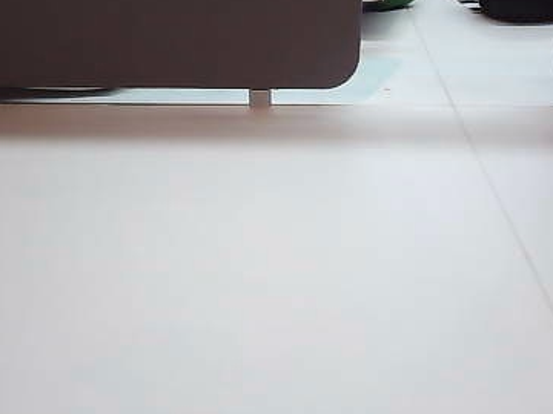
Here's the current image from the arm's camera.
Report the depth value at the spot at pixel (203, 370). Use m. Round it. 0.36
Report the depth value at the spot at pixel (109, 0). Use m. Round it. 0.68
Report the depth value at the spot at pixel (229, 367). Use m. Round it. 0.37
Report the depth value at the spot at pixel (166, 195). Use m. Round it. 0.55
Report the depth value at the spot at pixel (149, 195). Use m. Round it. 0.55
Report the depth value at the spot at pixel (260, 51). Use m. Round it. 0.70
